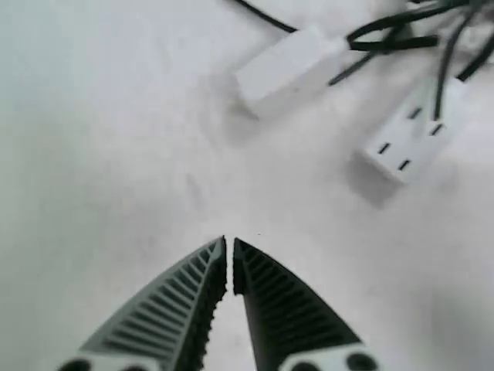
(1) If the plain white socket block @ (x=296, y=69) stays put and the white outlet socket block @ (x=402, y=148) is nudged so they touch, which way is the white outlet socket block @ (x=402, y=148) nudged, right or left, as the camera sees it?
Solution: Left.
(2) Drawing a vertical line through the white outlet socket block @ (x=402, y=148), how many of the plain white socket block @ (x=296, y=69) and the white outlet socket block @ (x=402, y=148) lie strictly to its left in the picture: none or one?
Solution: One.
